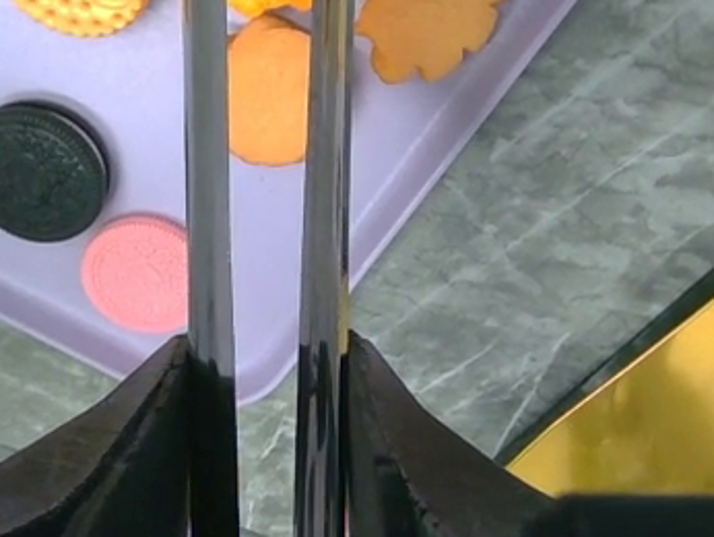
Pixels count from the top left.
From where the picture was taken, the spot at (126, 143) is about 25.1 centimeters away.
The direct distance between the spot at (434, 166) and the pink cookie at (137, 275) works out to 10.6 centimeters.
Looking through the camera, the black cookie at (38, 172) is about 24.4 centimeters away.
The estimated depth of the pink cookie at (137, 275) from the camera is 27.1 centimeters.
In this image, the depth of the spot at (630, 407) is roughly 30.3 centimeters.
Of the spot at (452, 294) and the spot at (81, 461), the one nearer the lens is the spot at (81, 461).
